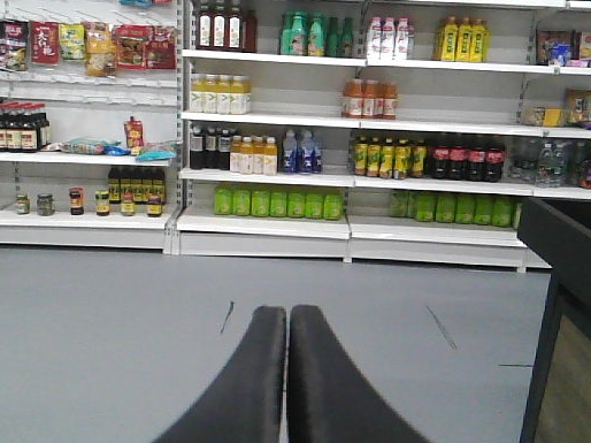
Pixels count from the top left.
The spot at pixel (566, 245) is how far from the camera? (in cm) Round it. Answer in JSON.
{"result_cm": 109}

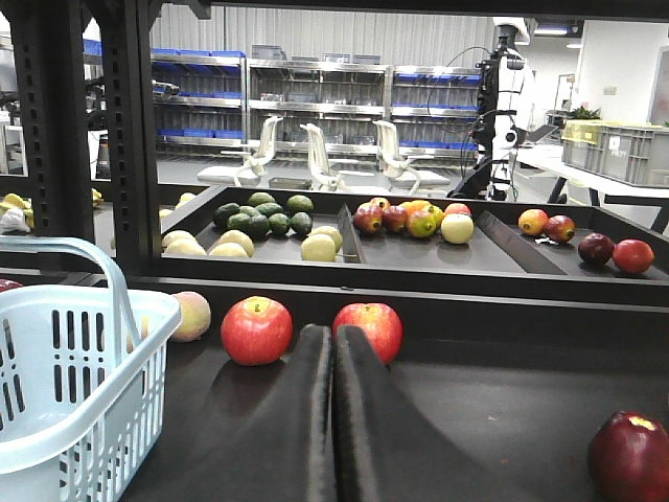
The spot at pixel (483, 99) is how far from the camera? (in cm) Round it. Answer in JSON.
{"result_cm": 236}

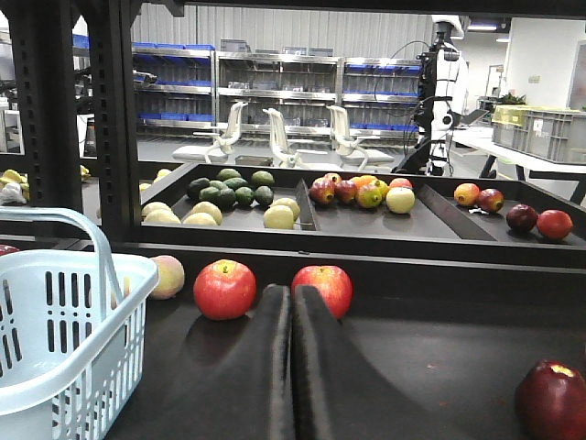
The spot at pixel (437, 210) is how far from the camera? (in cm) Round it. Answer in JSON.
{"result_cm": 137}

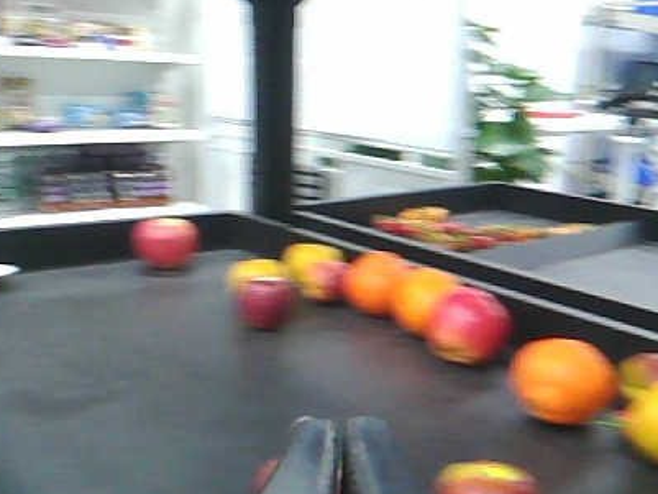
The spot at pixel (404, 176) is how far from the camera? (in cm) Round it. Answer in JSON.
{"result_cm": 222}

